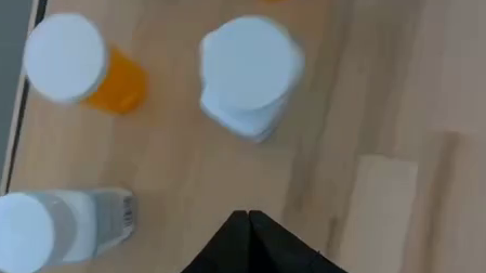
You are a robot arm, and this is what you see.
Ignore everything else; how wide is the orange bottle seen at 80,72 (centimeters)? Roughly is fine. Reply in plain English.
A gripper closing on the orange bottle seen at 80,72 needs an opening of about 4 cm.
Ignore everything else; how wide is the round white cap seen at 65,52 (centimeters)? Roughly is fine. Reply in plain English.
A gripper closing on the round white cap seen at 65,52 needs an opening of about 4 cm.
How long is the orange bottle seen at 80,72 at its longest point (centimeters)? Roughly is fine. Reply in plain English.
The longest measurement of the orange bottle seen at 80,72 is around 7 cm.
